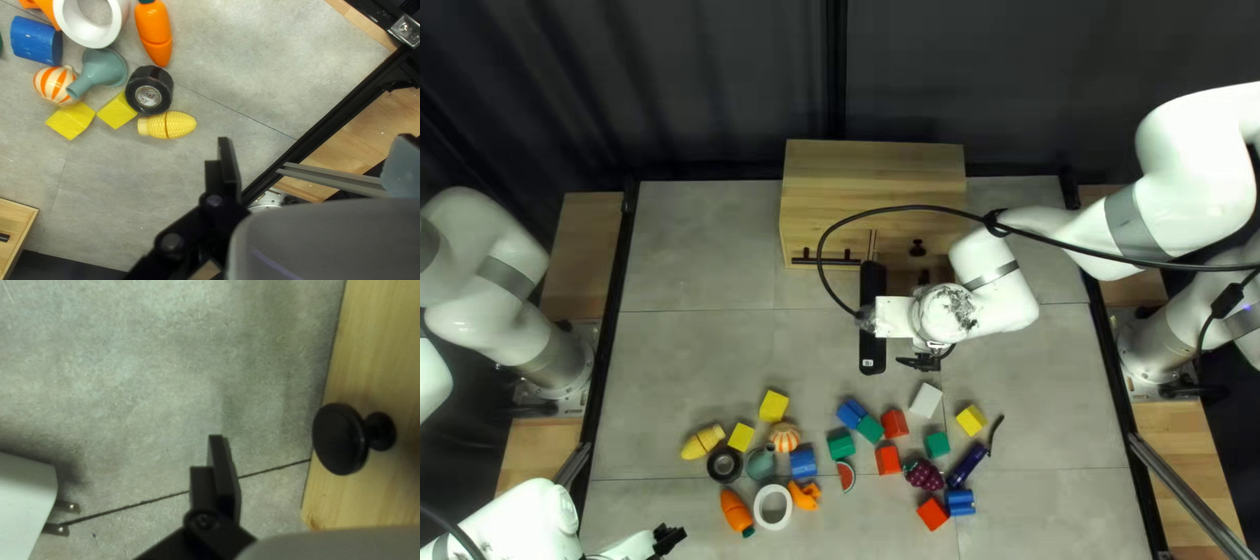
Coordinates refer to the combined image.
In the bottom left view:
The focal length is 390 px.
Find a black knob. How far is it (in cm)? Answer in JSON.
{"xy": [339, 439], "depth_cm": 17.3}
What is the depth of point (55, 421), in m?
0.16
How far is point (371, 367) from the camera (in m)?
0.17
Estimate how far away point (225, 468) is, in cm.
12.4
